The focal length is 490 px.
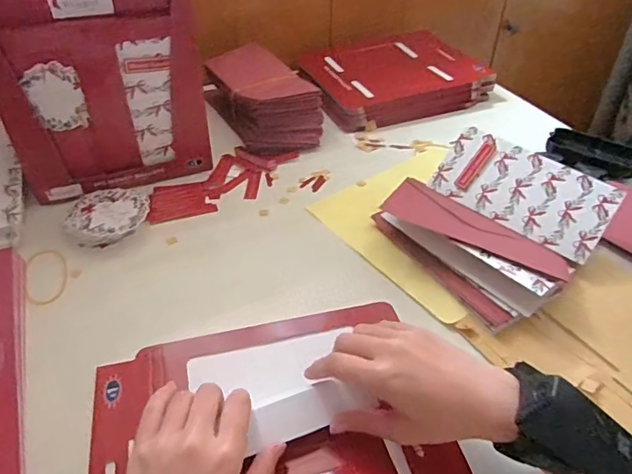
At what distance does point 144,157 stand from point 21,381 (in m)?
0.276

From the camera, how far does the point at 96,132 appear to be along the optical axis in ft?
1.750

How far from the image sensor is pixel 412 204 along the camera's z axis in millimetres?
510

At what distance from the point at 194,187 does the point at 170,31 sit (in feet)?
0.575

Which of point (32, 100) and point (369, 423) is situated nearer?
point (369, 423)

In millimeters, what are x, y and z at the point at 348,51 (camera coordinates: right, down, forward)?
(54, -315, 836)

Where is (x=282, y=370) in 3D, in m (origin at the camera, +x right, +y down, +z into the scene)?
(-0.027, 0.106, 0.389)

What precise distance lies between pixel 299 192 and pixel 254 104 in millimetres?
127

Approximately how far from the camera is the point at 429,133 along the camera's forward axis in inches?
27.57

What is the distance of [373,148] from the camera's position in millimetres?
670

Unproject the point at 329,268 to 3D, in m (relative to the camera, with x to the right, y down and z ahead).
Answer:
(0.014, 0.032, 0.502)

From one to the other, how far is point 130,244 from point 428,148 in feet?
1.314

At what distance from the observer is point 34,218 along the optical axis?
1.750 ft

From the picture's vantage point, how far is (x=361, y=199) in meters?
0.573

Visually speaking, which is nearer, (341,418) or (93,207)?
(341,418)

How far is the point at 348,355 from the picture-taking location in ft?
1.122

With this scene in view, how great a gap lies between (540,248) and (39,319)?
474 mm

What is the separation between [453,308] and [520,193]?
6.06 inches

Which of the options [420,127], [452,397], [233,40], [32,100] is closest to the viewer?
[452,397]

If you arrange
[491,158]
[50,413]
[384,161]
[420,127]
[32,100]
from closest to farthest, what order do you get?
[50,413], [32,100], [491,158], [384,161], [420,127]

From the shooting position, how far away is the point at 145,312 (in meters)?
0.468

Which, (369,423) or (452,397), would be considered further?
(369,423)

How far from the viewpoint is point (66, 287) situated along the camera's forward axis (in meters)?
0.469
